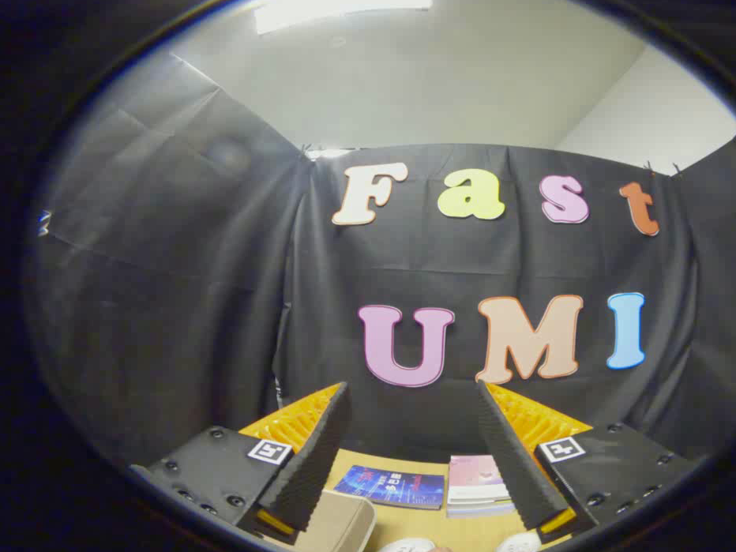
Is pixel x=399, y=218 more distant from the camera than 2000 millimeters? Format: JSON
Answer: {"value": false}
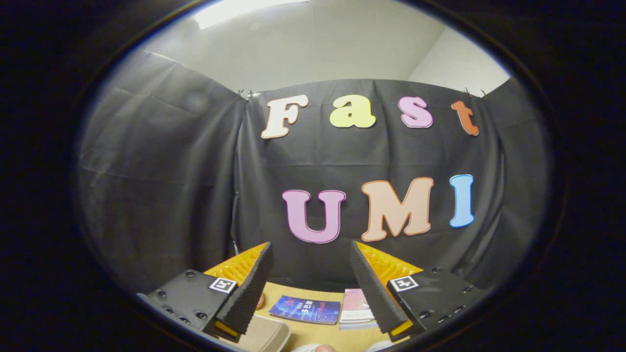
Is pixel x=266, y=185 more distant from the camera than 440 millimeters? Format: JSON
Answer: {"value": true}
